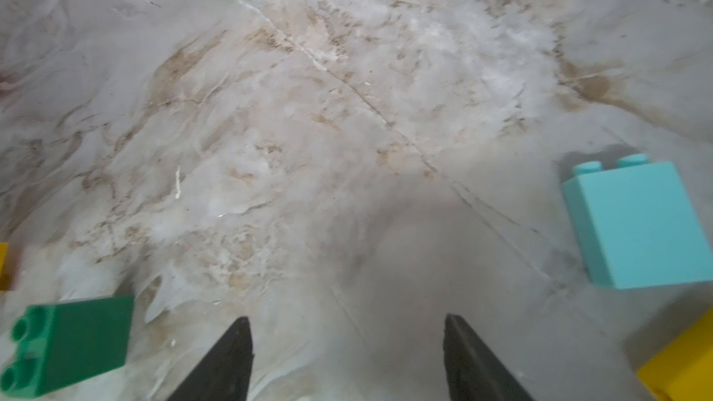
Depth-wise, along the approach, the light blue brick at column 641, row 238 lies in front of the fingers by 2.2 centimeters.
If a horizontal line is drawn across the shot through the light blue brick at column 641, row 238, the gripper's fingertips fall below it.
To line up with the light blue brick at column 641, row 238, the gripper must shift right.
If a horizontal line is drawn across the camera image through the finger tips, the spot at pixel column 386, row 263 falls above it.
